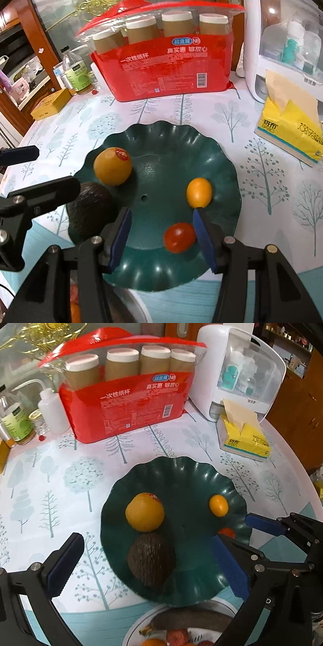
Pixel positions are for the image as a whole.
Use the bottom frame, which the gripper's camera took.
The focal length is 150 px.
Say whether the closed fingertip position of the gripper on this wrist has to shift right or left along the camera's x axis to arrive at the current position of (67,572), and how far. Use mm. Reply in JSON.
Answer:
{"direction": "left", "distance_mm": 45}

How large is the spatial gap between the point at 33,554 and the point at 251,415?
0.569 metres

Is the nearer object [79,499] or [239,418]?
[79,499]

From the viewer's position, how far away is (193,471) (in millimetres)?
276

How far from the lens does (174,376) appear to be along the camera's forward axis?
247 mm

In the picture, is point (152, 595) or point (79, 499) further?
point (79, 499)

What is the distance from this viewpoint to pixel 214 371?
265 millimetres

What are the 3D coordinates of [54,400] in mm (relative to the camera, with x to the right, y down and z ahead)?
(-238, -201, 249)

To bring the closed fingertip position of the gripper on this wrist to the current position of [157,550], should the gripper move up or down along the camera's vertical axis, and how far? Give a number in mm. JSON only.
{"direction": "down", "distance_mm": 32}

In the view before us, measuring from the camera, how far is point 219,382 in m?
0.285

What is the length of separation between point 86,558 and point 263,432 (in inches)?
24.07

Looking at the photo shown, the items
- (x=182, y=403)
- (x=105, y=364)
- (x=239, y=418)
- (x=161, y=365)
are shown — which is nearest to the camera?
(x=105, y=364)

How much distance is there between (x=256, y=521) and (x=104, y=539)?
20.3 centimetres

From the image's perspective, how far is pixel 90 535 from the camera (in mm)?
212

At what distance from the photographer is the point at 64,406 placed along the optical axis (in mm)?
208

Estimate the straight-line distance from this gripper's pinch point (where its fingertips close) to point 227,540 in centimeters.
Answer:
6.9

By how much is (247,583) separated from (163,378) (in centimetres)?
31.7

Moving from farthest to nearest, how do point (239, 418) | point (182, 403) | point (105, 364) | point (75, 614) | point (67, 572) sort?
point (182, 403), point (239, 418), point (105, 364), point (75, 614), point (67, 572)

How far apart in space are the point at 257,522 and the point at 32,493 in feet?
1.288

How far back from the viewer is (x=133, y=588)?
160 millimetres

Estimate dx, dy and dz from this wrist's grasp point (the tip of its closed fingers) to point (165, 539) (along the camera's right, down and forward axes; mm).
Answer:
(18, 25, 48)

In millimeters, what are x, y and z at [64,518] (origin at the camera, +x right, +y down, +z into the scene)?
(-165, 57, 218)

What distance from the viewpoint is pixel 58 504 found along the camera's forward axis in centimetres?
22.8

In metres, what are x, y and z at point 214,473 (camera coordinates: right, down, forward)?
(0.098, -0.020, 0.270)

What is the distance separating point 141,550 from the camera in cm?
15.7

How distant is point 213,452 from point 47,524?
14.52 inches

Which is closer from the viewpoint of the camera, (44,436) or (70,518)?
(70,518)
